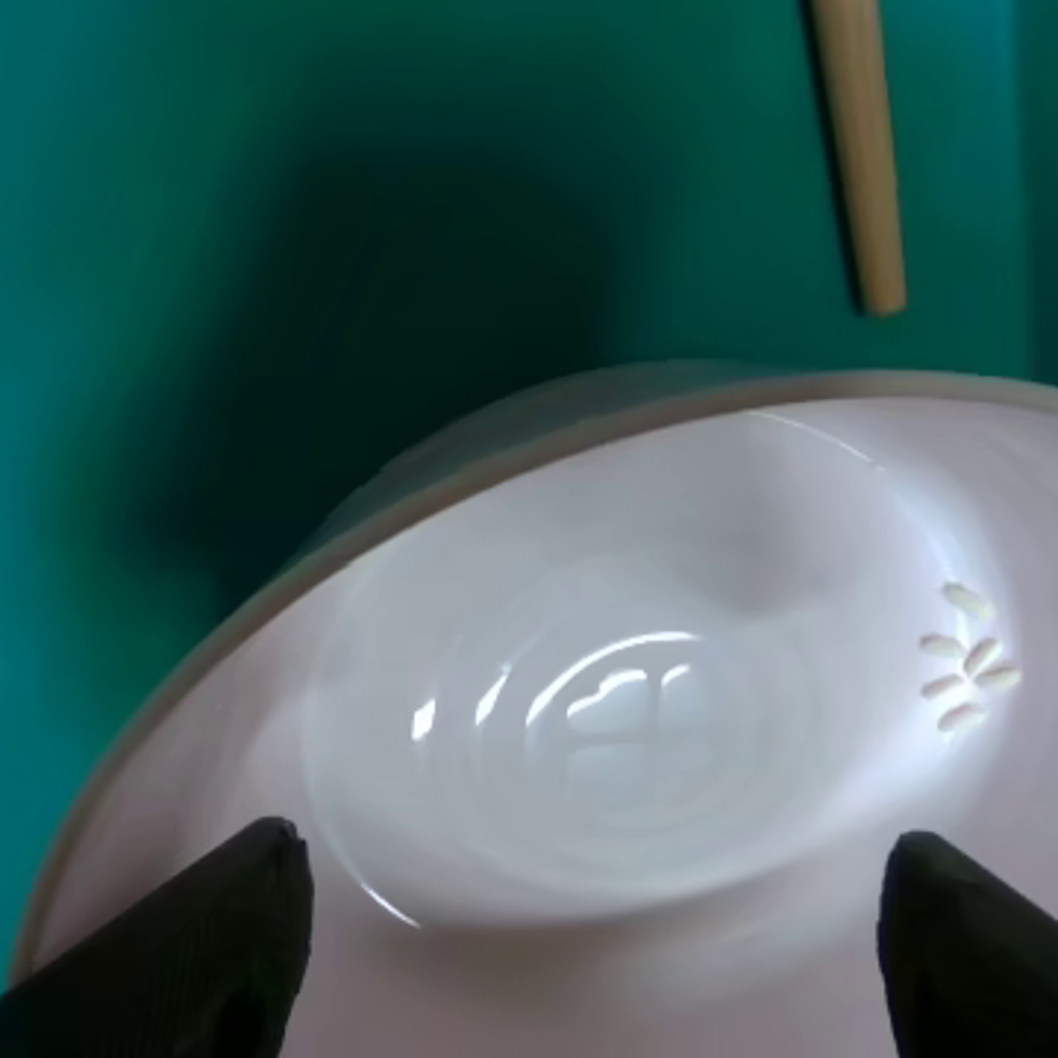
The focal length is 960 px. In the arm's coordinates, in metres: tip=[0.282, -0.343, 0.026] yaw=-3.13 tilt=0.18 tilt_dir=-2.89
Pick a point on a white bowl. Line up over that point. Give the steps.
White bowl: at (656, 692)
Going straight down, the gripper lands at: (551, 697)
Error right in the image ~ 0.014 m
Error up in the image ~ 0.000 m
Image right, in the arm's axes = (cos(yaw), sin(yaw)) = (cos(-3.13), sin(-3.13)) = (-1.000, -0.012)
Image up, in the arm's axes = (-sin(yaw), cos(yaw)) = (0.012, -1.000)
Move = error right * image right + error up * image up = 0.014 * (-1.000, -0.012) + 0.000 * (0.012, -1.000) = (-0.014, 0.000) m
Goal = tip + move = (0.282, -0.343) + (-0.014, 0.000) = (0.268, -0.343) m
Length of the move = sqrt((-0.014)**2 + 0.000**2) = 0.014 m
Lined up already (within 0.02 m)? 0.014 < 0.02, so yes
